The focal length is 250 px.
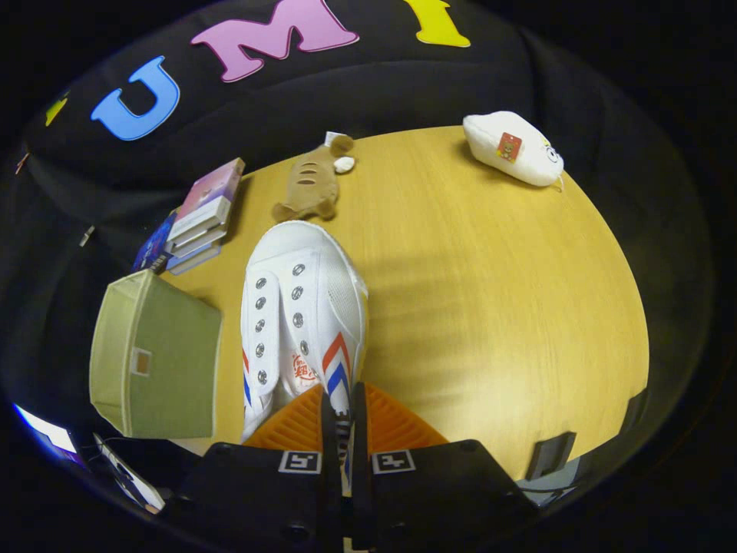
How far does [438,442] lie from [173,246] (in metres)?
0.607

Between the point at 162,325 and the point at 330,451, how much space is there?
325mm

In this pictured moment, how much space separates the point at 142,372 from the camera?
0.648 ft

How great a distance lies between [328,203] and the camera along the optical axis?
1.348ft

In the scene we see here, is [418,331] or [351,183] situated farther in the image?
[351,183]

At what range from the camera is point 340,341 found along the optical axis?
0.135 meters

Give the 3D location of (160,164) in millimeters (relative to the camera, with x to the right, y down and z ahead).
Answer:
(-674, -443, 534)

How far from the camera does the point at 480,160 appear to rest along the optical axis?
38.6 centimetres

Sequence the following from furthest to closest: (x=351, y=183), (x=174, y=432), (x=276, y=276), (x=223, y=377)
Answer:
(x=351, y=183) > (x=223, y=377) > (x=174, y=432) > (x=276, y=276)

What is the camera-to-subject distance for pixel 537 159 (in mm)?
291

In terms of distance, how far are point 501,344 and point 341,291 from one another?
217 millimetres

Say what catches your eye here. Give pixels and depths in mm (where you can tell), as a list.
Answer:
- brown plush toy (310, 188): 405 mm
- white plush toy (513, 147): 288 mm
- olive green fabric storage box (156, 361): 227 mm
- wooden table (502, 308): 277 mm
- bright screen (51, 435)
- white canvas shoe (299, 308): 142 mm

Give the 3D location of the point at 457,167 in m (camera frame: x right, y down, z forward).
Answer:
(0.179, -0.248, 0.435)

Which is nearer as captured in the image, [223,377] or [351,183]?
[223,377]

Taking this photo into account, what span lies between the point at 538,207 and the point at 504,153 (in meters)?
0.117

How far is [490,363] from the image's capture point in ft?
0.810

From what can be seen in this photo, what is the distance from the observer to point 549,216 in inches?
12.76

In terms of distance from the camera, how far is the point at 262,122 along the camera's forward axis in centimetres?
51.0
